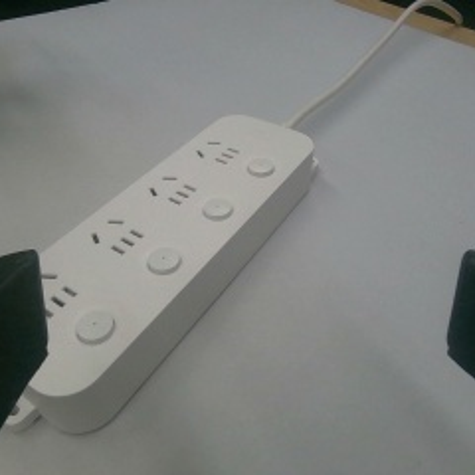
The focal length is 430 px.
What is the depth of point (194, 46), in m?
0.448
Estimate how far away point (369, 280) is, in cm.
22.0
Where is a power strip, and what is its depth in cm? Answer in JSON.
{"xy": [141, 268], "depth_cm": 18.7}
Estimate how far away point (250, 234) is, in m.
0.217
